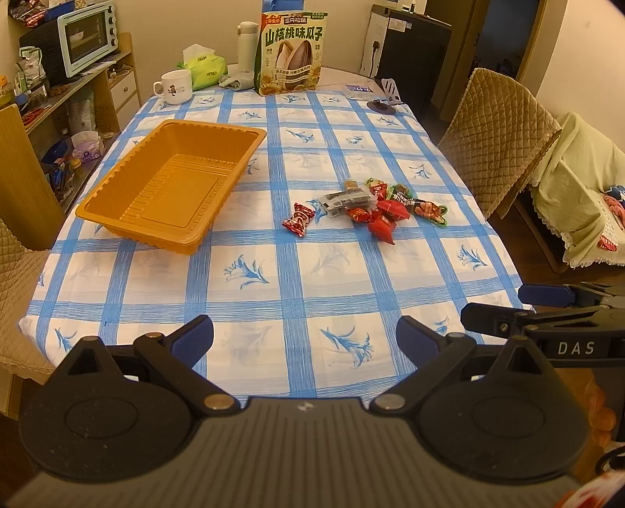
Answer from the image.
The tray at 171,187 has a depth from the camera of 45.2 cm.
From the look of it, the spot at pixel 543,246 is 152.1 cm from the camera.
Between the spot at pixel 260,57 and the candy at 298,219, the one that lies farther from the camera is the spot at pixel 260,57.
For the table at 273,296 versus the spot at pixel 462,116, closer to the camera is the table at 273,296.
A straight line from the tray at 171,187 to the spot at pixel 462,116 would be 106.7 cm long.
The spot at pixel 441,359 sits 7.4 cm from the camera.
Of the spot at pixel 329,25 and the spot at pixel 361,418, the one sitting further away is the spot at pixel 329,25.
